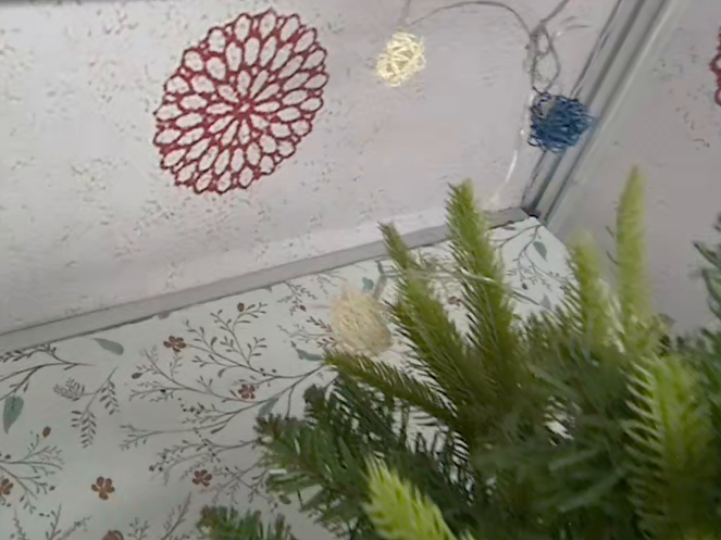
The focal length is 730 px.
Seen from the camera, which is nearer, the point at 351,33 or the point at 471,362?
the point at 471,362

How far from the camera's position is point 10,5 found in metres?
0.441

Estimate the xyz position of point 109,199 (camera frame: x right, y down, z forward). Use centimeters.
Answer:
(-21.2, -5.5, 57.8)

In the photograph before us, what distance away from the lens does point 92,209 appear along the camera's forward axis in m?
0.576

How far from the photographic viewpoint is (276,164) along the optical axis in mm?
660

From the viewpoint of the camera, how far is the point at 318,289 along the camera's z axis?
28.08 inches

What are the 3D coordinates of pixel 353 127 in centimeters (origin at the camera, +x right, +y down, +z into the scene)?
(-1.3, -12.6, 68.8)

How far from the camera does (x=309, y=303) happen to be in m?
0.697

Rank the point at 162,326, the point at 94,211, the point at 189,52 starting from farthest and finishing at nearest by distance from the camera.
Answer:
the point at 162,326 → the point at 94,211 → the point at 189,52

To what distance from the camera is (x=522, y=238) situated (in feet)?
2.868

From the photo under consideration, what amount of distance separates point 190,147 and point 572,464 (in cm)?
44.5

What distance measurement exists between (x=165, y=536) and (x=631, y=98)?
2.120 feet

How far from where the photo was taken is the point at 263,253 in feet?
2.372

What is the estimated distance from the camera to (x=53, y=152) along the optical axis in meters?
0.524

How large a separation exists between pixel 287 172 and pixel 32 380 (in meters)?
0.284

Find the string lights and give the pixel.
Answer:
(402, 58)

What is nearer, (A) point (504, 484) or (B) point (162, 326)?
(A) point (504, 484)

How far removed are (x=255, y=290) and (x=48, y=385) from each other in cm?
21.0
